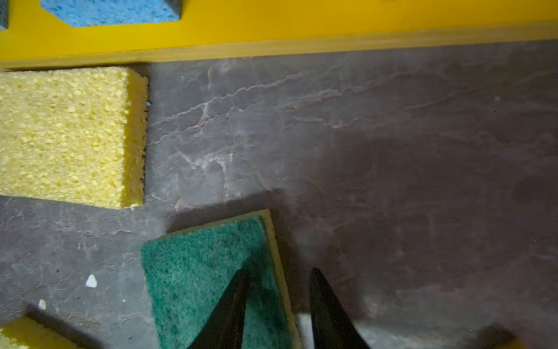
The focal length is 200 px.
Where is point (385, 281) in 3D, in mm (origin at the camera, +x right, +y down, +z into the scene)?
(56, 53, 98)

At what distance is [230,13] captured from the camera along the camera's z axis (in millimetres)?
102

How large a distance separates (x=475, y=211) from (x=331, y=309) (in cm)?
8.2

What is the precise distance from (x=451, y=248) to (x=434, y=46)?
91 mm

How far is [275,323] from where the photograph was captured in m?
0.090

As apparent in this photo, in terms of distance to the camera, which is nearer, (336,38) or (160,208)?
(336,38)

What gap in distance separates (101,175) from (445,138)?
18.5 cm

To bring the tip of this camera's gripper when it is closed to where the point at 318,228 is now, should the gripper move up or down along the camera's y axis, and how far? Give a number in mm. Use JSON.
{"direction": "up", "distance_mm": 21}

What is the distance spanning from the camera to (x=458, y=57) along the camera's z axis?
0.093 metres

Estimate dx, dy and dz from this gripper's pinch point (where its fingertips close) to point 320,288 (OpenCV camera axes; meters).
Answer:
(0.019, -0.006, -0.016)

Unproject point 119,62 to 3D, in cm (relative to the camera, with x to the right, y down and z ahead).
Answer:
(-10.1, -6.5, 12.7)

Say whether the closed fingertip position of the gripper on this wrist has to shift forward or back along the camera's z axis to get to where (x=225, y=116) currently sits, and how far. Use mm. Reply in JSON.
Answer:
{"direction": "forward", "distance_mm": 20}

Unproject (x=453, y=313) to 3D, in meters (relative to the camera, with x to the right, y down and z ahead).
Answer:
(0.085, 0.064, 0.093)

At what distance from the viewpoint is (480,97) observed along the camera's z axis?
91mm

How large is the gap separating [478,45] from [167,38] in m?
0.157

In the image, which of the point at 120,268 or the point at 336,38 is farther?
the point at 120,268

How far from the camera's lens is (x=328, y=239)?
10.4 cm

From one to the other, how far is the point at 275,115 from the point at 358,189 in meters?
0.057

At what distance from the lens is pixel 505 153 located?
0.292 feet

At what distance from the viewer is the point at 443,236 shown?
94mm

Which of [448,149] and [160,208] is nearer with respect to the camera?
[448,149]

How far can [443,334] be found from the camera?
94mm

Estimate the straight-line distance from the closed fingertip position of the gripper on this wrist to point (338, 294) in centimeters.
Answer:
3.7

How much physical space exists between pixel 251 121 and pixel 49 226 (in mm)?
164

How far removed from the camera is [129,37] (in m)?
0.114
